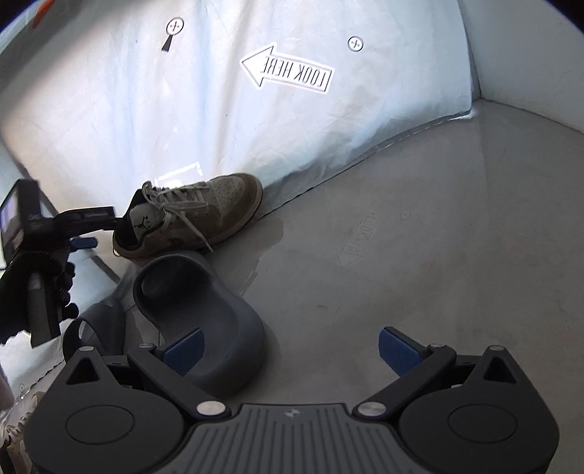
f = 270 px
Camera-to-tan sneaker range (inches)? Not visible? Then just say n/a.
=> ~13.6 in
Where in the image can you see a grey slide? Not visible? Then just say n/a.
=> (204,310)
